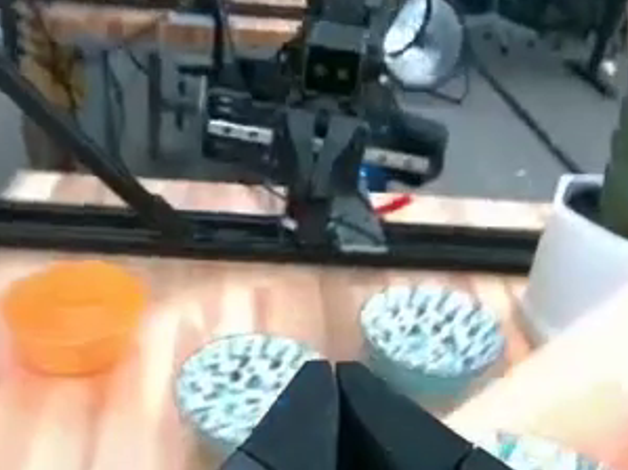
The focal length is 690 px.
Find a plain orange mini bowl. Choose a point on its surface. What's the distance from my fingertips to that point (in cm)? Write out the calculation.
Where the fingertips would meet: pixel (350, 403), depth ≈ 10.9 cm
Plain orange mini bowl: pixel (72, 307), depth ≈ 60.6 cm
Ahead = object depth - fingertip depth = 60.6 - 10.9 = 49.7 cm
Right of the fingertips ≈ -19.8 cm
Down from the fingertips ≈ 0.0 cm
Total distance = √(ahead² + right² + down²) = √(49.7² + (-19.8)² + 0.0²) = 53.5 cm
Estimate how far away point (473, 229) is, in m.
0.806
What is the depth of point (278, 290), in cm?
70.0
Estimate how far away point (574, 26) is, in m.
4.114
